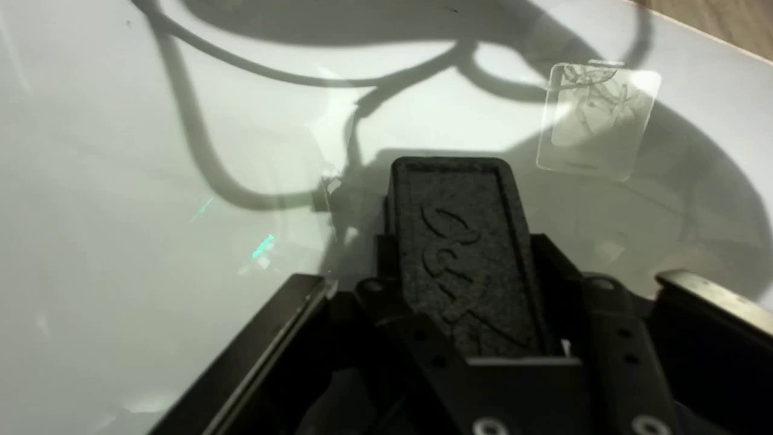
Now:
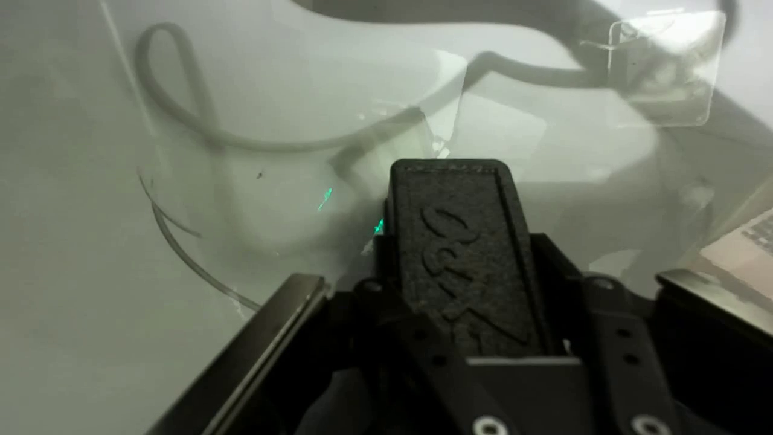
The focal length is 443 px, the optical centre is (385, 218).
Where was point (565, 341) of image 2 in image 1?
on the gripper
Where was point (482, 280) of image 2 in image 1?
moved
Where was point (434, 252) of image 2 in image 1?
moved
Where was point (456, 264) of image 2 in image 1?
moved
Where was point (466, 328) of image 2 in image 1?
moved
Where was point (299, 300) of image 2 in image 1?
on the gripper
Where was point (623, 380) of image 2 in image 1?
on the gripper
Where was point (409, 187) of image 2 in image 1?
moved
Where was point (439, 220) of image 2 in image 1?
moved
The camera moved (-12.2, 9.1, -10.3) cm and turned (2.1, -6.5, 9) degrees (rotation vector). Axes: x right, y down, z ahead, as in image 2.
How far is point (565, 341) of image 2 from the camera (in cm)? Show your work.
Same point in image 1: it moves with the camera, so can't triangulate
Estimated depth ≈ 13.3 cm
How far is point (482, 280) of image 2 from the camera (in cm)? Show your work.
Same point in image 1: it moved, so can't triangulate
Estimated depth ≈ 14.4 cm
